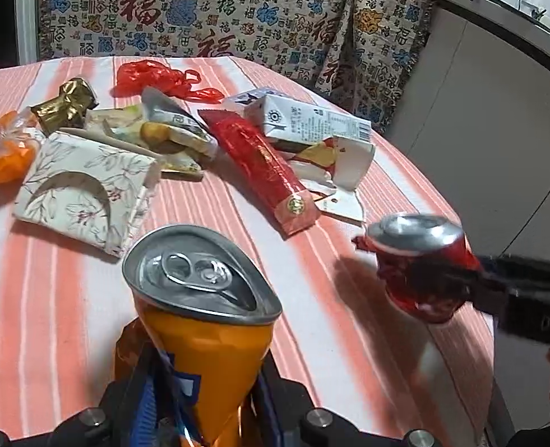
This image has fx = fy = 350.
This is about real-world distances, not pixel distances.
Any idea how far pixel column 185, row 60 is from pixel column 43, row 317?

45.5 cm

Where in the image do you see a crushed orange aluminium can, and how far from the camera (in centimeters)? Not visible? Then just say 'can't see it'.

column 205, row 321, 8.3 cm

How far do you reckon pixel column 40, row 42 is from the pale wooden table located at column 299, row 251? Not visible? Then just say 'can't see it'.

can't see it

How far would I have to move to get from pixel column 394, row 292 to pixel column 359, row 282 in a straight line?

4.8 cm

